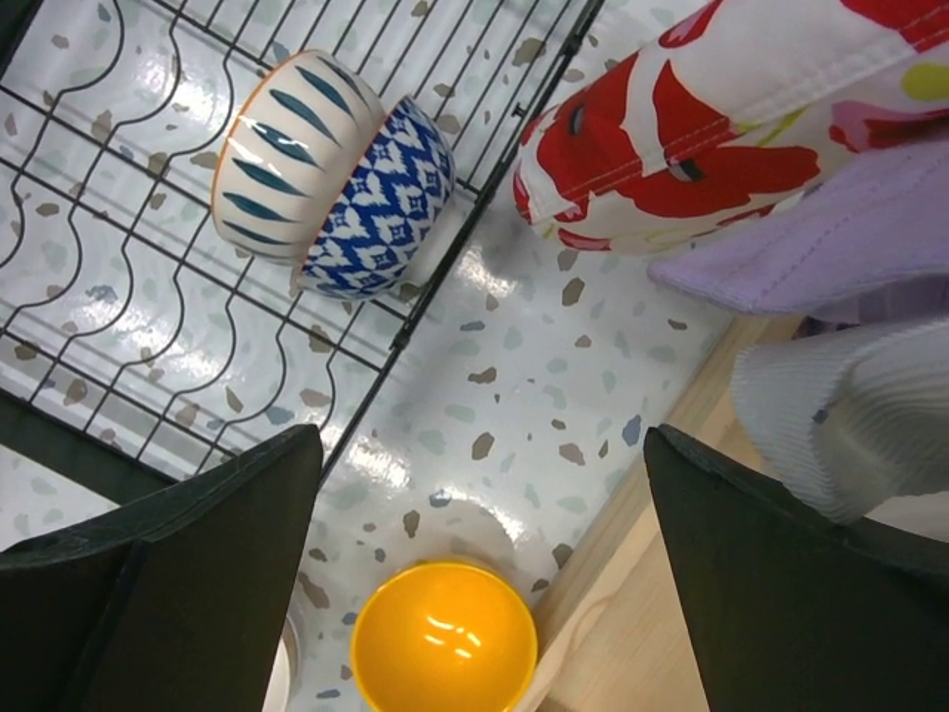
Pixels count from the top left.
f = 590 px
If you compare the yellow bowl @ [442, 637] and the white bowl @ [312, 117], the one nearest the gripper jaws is the white bowl.
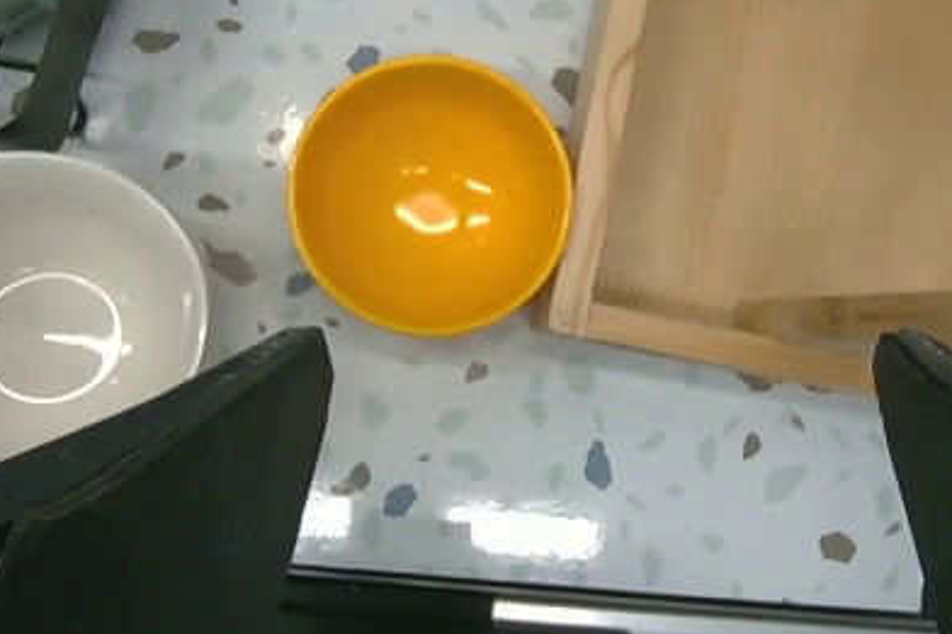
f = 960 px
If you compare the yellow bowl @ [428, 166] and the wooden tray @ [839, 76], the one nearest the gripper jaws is the yellow bowl.
